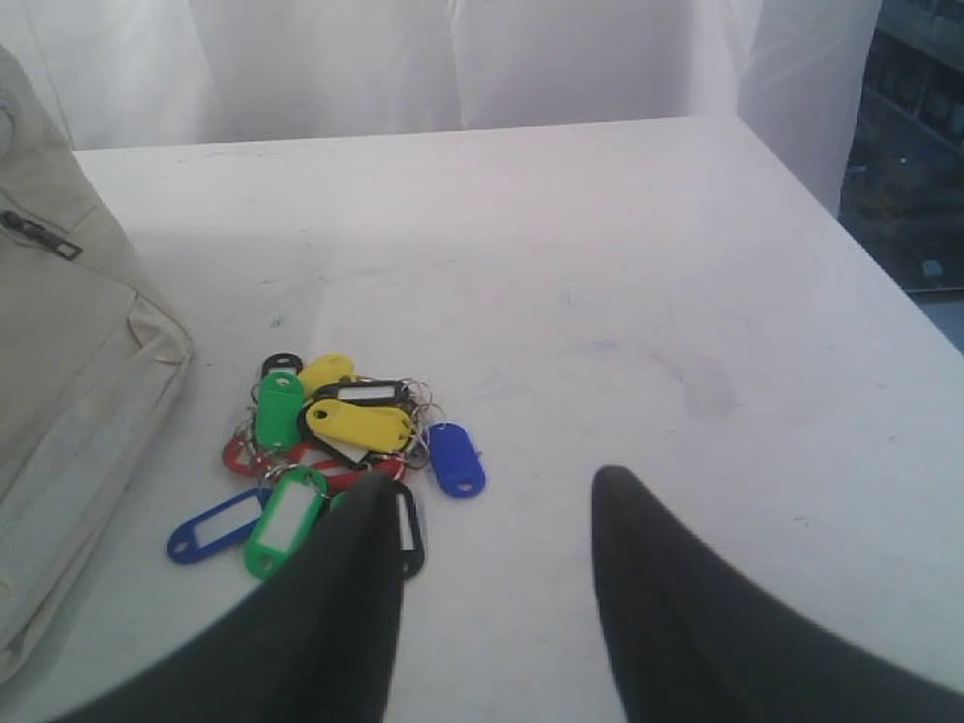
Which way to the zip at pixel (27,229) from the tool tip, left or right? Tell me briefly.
I'm going with left.
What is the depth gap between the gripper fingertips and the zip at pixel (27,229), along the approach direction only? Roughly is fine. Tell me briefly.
Something like 296 millimeters.
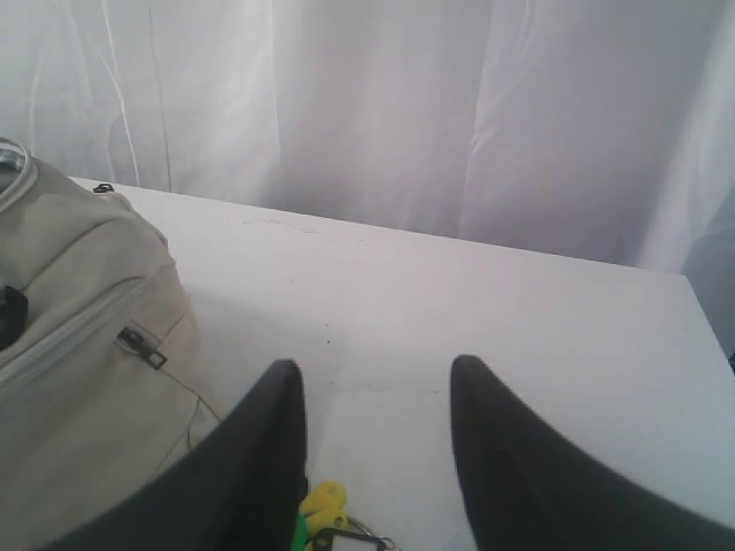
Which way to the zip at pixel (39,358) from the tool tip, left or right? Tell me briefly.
I'm going with left.
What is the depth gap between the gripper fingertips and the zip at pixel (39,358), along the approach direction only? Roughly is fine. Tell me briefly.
Something like 125 millimeters.
